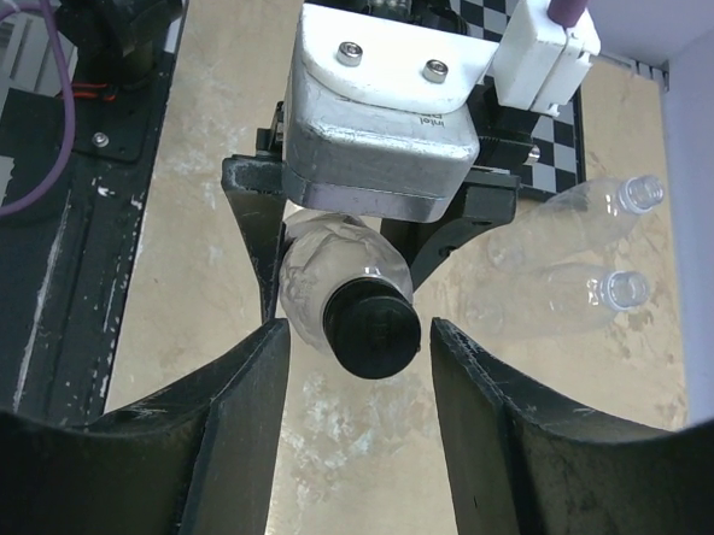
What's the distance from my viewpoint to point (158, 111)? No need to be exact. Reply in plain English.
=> About 0.47 m.
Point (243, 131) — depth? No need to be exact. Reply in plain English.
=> I'd estimate 0.50 m.
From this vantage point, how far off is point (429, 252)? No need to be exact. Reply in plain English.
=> It's 0.21 m away.
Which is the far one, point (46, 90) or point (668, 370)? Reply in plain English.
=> Probably point (668, 370).
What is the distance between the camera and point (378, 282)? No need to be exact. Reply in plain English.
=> Estimated at 0.16 m.
